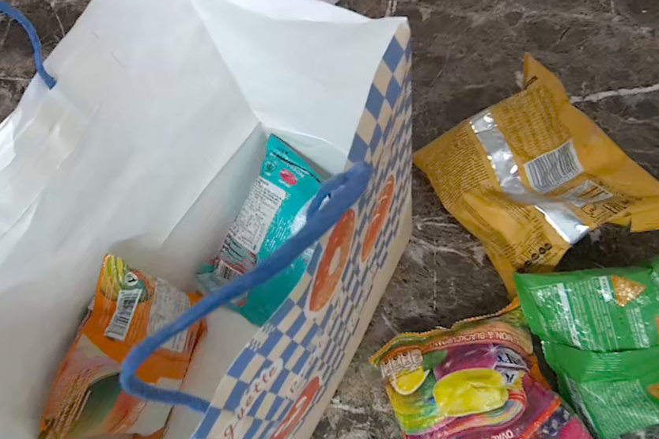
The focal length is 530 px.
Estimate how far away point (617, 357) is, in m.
0.358
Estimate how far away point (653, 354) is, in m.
0.353
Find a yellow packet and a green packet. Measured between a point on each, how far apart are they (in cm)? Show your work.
Yellow packet: pixel (526, 171), depth ≈ 42.2 cm
Green packet: pixel (594, 309), depth ≈ 36.6 cm
Offset in the image plane ≈ 9.1 cm
Depth offset = 42.2 - 36.6 = 5.6 cm
Total distance = √(offset in the image plane² + depth offset²) = √(9.1² + 5.6²) = 10.7 cm
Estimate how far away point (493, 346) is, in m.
0.390
